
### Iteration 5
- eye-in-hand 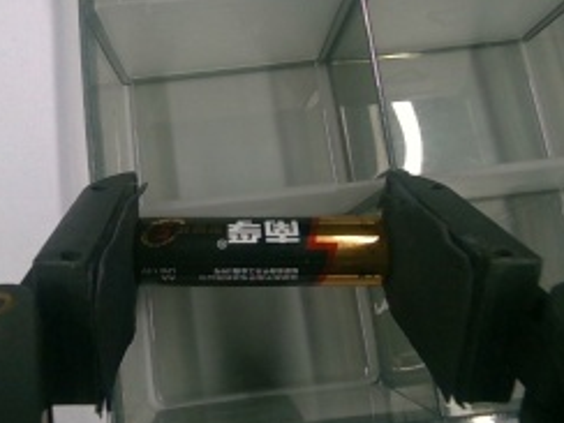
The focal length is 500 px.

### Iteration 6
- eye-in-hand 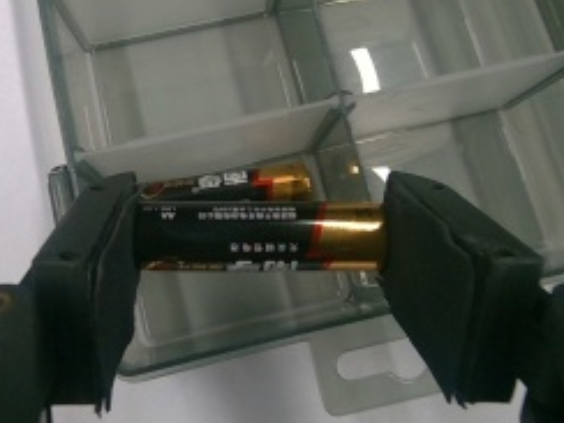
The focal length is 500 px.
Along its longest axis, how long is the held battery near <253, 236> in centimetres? around 4.3 centimeters
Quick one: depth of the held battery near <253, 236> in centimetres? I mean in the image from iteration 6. around 8.4 centimeters
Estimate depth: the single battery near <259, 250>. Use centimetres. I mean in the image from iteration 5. around 8.4 centimeters
